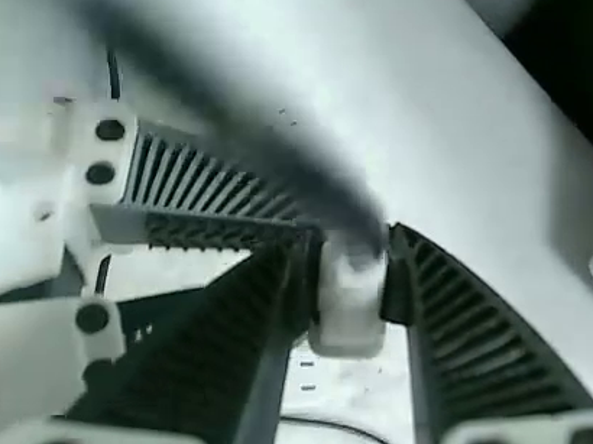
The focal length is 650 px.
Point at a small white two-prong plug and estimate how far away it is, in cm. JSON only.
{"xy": [347, 308], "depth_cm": 12.2}
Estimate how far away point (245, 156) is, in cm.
14.9
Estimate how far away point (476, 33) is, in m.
0.551
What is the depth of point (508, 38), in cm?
62.3
